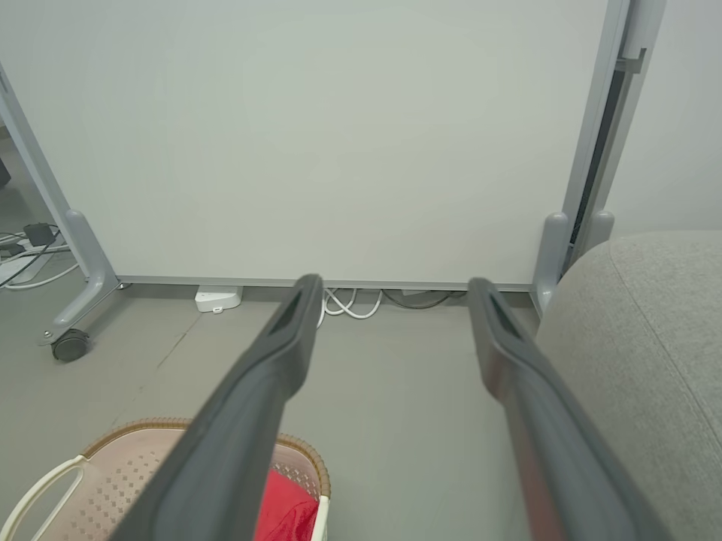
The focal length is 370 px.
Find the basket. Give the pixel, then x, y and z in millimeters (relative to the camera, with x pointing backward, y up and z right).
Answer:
[122, 466], at (-457, -234, -284)

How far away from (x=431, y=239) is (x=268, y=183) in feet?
1.029

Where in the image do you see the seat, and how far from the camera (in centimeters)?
(717, 360), 21.6 centimeters

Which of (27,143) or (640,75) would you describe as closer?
(640,75)

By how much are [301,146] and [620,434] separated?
1.907ft

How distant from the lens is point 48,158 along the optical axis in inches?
28.45

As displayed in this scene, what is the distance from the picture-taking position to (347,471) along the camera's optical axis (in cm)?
53.4

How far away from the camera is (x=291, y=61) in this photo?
21.89 inches

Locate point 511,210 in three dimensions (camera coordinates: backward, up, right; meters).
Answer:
(-0.631, 0.108, 0.267)

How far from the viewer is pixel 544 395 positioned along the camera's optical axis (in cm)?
6.6

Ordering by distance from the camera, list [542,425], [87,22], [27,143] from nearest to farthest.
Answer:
[542,425] → [87,22] → [27,143]

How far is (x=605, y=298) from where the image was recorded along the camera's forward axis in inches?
12.66

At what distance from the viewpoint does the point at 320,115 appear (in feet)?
1.952

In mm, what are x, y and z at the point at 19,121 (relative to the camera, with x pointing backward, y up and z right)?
(-685, 269, -615)

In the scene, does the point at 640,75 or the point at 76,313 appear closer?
the point at 640,75

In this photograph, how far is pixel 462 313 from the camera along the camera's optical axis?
783mm

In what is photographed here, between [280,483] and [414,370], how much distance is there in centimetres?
33.8

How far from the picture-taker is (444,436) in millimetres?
562

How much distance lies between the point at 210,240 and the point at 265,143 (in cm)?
25.0
